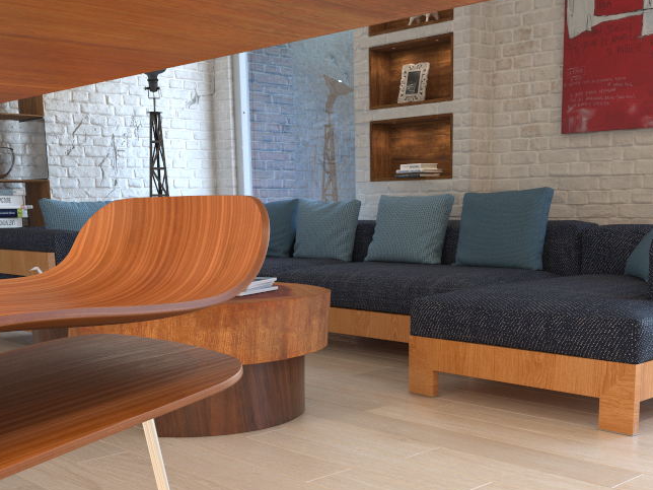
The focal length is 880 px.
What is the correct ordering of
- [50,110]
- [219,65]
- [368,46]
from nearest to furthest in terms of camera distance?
[368,46] < [50,110] < [219,65]

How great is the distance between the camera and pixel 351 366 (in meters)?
4.14

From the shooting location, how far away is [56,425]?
27.7 inches

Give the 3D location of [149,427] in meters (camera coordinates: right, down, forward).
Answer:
(-0.19, 0.19, 0.93)

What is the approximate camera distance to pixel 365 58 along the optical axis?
5.76 meters

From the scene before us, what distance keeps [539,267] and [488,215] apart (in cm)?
41

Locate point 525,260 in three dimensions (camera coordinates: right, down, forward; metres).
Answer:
(0.98, 0.07, 4.33)

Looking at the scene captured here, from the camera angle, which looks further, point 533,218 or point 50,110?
point 50,110

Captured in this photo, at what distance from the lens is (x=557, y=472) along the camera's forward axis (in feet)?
7.93

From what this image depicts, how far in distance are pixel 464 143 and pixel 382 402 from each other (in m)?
2.24

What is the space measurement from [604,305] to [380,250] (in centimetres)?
219

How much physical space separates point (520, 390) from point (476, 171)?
76.3 inches

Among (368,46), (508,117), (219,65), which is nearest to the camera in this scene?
(508,117)

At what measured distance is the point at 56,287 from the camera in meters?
1.01

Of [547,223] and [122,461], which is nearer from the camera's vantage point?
[122,461]

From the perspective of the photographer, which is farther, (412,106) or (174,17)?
(412,106)

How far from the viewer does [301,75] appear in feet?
21.8

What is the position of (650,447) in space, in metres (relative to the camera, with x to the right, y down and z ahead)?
(1.01, 0.62, 2.64)

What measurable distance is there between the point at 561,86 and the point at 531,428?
99.7 inches

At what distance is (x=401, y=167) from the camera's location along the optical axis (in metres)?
5.59

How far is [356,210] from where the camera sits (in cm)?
544

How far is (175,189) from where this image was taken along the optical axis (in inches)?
279

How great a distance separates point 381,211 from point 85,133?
2.56 metres
